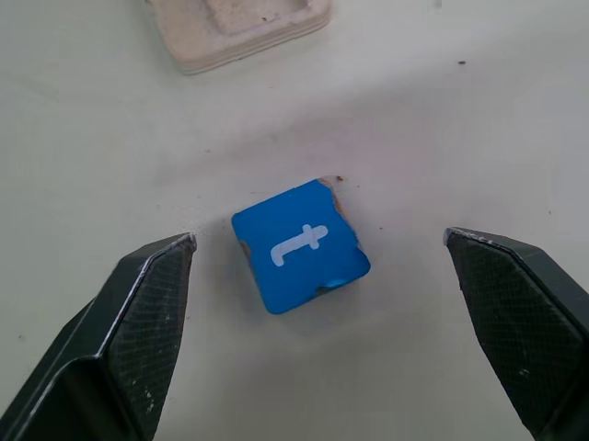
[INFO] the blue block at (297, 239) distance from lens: 11.2 centimetres.
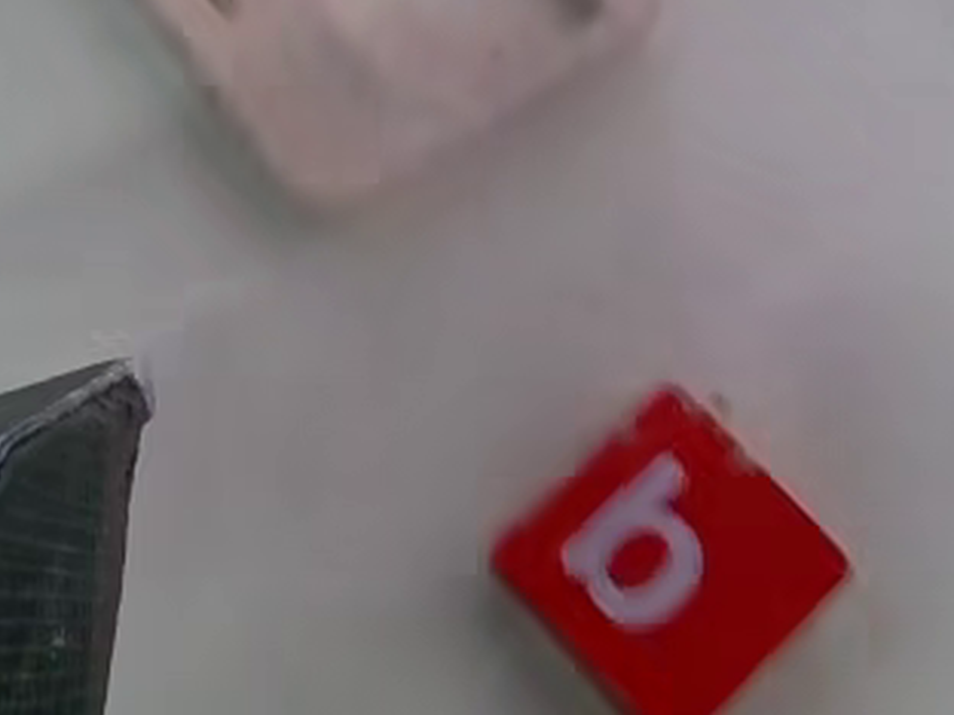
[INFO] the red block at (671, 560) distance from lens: 14.1 centimetres.
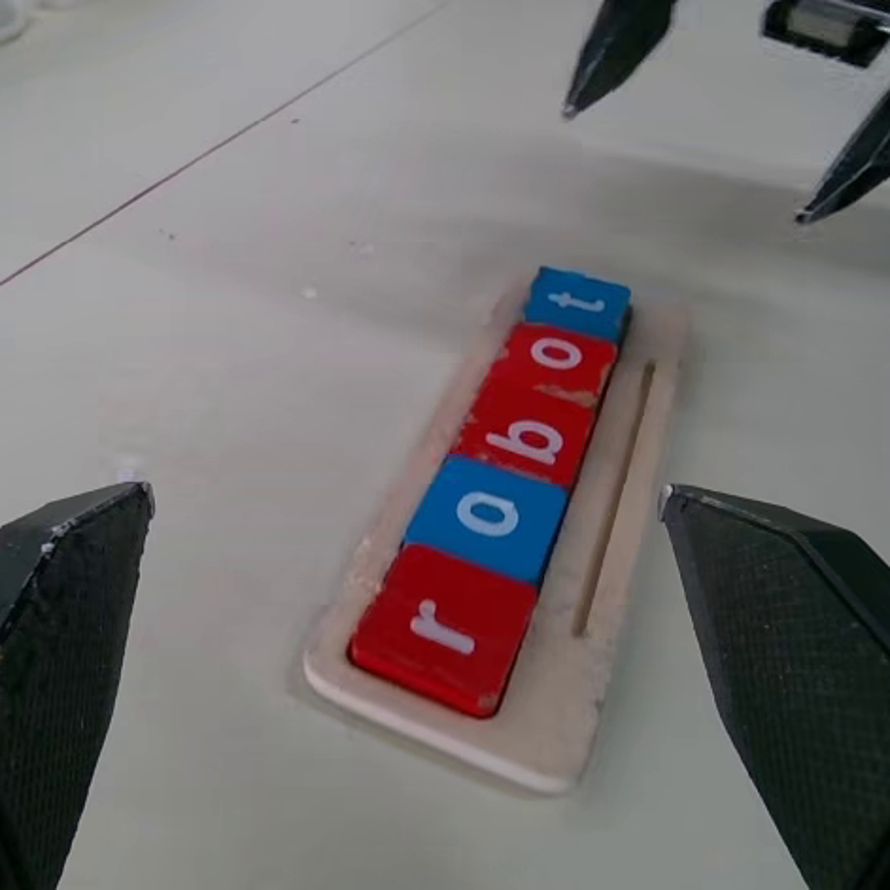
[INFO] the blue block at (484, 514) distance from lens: 17.5 centimetres.
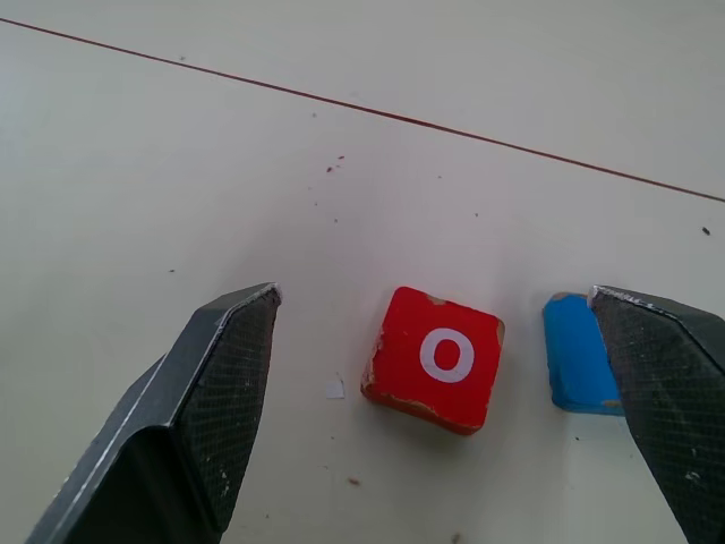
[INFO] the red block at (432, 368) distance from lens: 11.4 centimetres.
